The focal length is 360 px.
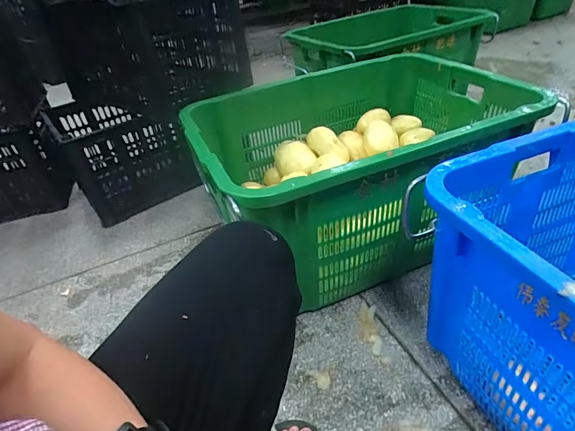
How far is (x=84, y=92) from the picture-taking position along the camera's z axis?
3.698ft

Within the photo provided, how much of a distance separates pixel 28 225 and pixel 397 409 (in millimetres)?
1104

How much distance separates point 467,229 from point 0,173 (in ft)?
4.078

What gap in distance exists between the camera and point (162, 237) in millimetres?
1029

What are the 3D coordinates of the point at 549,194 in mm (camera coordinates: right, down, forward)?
(437, -35, 607)

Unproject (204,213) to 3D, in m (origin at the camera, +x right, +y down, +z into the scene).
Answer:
(-0.243, -0.007, 1.068)

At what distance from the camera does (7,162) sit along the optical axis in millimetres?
1056

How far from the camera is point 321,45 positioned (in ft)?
3.808

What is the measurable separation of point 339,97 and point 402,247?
48.4cm

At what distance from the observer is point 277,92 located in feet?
2.988

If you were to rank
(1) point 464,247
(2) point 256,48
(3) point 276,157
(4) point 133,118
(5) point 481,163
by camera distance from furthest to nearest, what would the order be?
(2) point 256,48 > (4) point 133,118 > (3) point 276,157 > (5) point 481,163 > (1) point 464,247

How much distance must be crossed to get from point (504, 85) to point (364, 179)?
1.425ft

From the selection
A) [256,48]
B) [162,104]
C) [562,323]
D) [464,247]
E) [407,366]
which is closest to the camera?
[562,323]

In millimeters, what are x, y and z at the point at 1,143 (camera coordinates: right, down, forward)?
(-803, -203, 1022)

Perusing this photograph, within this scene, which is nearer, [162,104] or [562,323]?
[562,323]

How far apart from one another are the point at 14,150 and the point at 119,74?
0.373 meters

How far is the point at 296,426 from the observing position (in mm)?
582

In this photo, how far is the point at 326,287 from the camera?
72.5 centimetres

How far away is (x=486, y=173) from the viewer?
54.6 centimetres

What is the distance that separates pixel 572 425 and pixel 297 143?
0.712 m

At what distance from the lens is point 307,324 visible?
763 mm

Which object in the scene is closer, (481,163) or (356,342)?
(481,163)

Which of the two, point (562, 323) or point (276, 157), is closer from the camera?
point (562, 323)
